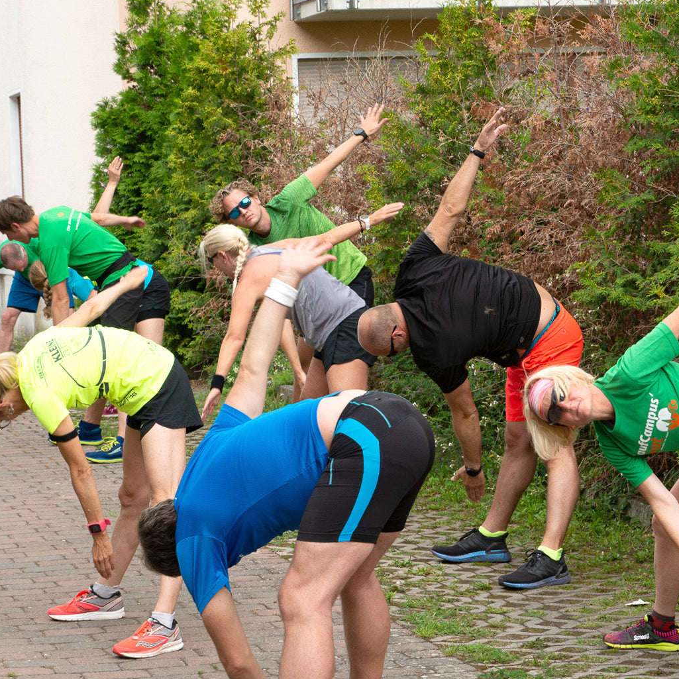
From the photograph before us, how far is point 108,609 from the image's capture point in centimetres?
536

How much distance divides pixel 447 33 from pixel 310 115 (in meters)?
3.80

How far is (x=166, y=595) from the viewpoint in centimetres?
490

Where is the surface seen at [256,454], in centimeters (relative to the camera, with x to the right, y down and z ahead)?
(-25, 34, 322)

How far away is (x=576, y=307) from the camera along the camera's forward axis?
6959 mm

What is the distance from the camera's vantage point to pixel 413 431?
327 cm

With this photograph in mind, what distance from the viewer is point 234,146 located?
38.6 feet

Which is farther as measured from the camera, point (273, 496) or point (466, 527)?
point (466, 527)

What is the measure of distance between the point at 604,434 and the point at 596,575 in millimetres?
1710

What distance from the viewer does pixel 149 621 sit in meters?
4.92

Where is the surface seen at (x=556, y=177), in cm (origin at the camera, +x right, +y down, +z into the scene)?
(142, -106, 705)

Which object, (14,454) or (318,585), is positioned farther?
(14,454)

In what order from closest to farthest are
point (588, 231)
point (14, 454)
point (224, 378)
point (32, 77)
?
point (224, 378), point (588, 231), point (14, 454), point (32, 77)

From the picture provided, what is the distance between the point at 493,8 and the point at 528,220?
6.38ft

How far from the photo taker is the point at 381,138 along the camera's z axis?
8.61 meters

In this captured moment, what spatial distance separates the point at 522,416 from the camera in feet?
19.4

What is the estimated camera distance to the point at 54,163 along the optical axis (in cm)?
1820

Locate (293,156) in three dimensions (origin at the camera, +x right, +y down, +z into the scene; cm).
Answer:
(-47, -186, 1091)

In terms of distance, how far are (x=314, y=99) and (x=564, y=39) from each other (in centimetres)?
325

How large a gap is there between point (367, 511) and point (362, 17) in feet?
42.8

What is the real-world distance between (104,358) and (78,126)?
46.8 ft

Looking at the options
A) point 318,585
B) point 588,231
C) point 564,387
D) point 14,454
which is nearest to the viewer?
point 318,585
